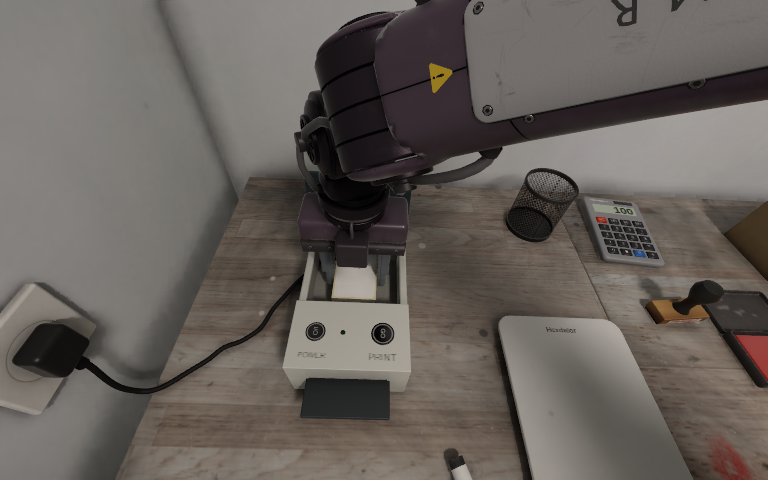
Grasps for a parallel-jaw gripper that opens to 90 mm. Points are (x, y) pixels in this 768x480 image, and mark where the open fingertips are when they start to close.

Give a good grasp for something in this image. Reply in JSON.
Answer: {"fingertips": [[667, 294], [725, 305]]}

